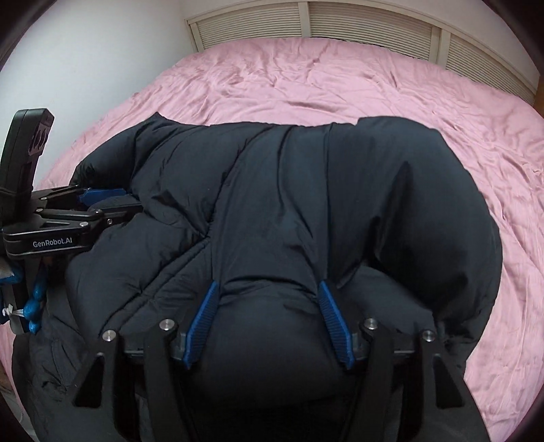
Prompt: Is the spot at pixel column 413, row 118 out past 15 centimeters from the camera? (yes/no)
Response: Yes

Prompt: Is the spot at pixel column 144, row 194 out past 30 centimeters from the camera? (yes/no)
Response: No

Prompt: Is the spot at pixel column 211, row 337 out past 10 centimeters from the camera? (yes/no)
Response: No

